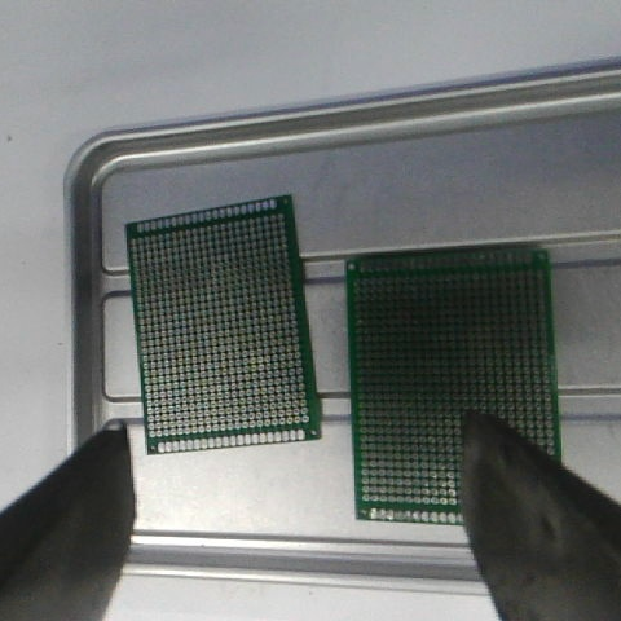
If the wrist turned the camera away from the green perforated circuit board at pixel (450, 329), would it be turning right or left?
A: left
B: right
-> A
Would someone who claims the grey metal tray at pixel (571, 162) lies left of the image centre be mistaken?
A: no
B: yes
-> B
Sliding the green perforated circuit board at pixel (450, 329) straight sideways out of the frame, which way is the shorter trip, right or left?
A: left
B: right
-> B
